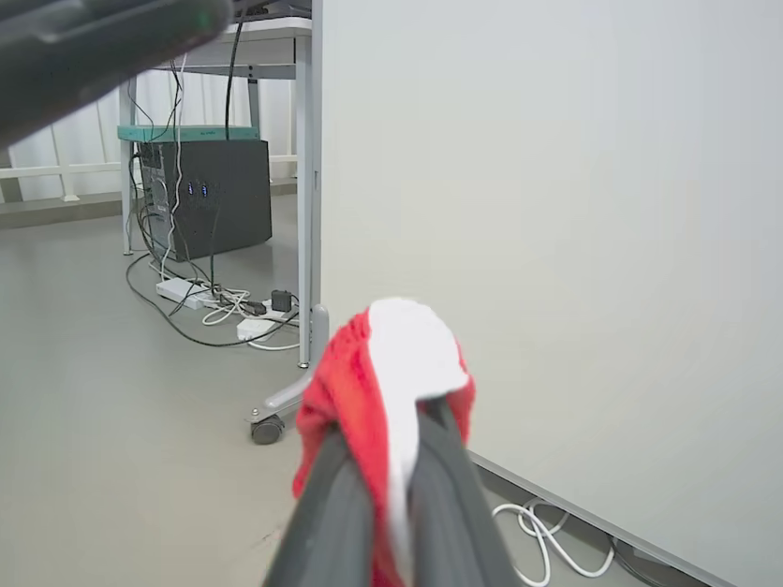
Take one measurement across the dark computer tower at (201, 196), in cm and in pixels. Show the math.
True span ~ 57.0 cm
Opposite edges: (144, 203), (269, 189)
Apparent span = sqrt((269 - 144)**2 + (203 - 189)**2) = 126 px
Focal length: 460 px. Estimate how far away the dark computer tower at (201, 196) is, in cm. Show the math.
Depth = focal length * true span / apparent span = 460 * 57.0 / 126 = 208.1 cm
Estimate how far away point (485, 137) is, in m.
0.626
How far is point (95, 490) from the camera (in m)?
0.778
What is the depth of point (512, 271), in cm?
66.4
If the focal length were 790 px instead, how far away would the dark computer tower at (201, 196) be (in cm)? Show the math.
Depth = focal length * true span / apparent span = 790 * 57.0 / 126 = 357.4 cm
